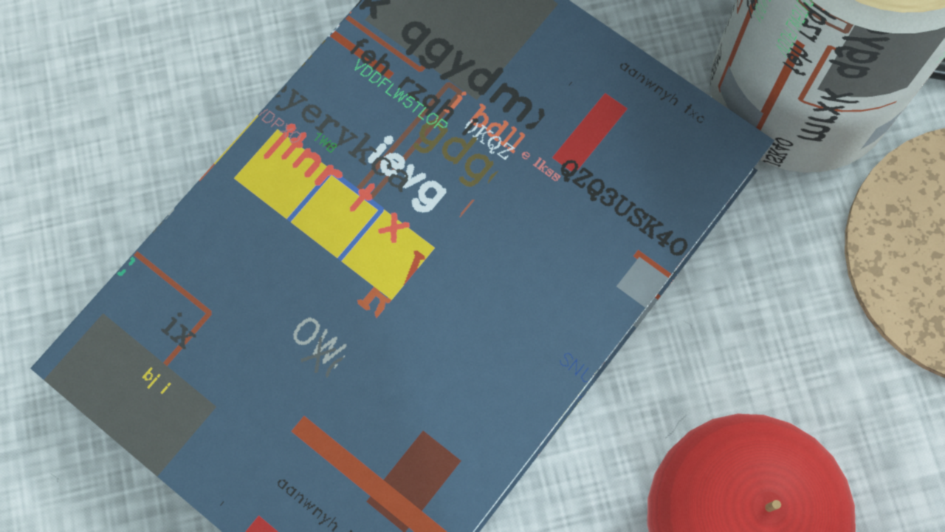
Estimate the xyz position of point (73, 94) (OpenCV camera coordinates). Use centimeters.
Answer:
(-15.6, -6.7, 46.8)

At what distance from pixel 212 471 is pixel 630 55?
0.21 metres

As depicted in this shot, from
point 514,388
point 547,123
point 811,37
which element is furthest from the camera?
point 547,123

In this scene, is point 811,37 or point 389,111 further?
point 389,111

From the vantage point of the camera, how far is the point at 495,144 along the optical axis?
0.42m

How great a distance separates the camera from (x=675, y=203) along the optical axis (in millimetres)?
416

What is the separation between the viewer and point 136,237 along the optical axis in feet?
1.48

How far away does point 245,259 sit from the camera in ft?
1.36

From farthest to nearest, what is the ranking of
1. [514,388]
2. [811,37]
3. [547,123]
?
[547,123]
[514,388]
[811,37]

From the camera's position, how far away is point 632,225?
415 mm

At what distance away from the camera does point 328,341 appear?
406 mm

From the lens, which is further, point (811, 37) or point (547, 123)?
point (547, 123)

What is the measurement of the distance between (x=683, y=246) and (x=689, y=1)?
0.12m

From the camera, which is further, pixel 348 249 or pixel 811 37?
pixel 348 249

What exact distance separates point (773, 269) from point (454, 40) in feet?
0.47

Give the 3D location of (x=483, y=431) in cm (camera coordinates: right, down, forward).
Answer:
(0.4, 5.5, 39.6)

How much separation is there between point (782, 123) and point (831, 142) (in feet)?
0.06

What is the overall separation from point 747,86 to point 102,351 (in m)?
0.24

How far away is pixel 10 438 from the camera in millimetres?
430

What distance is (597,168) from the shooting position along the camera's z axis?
1.381ft

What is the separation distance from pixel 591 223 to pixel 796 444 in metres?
0.10

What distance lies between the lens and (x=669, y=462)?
381 mm

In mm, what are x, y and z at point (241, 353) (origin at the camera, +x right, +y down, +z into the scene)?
(-78, 30, 406)
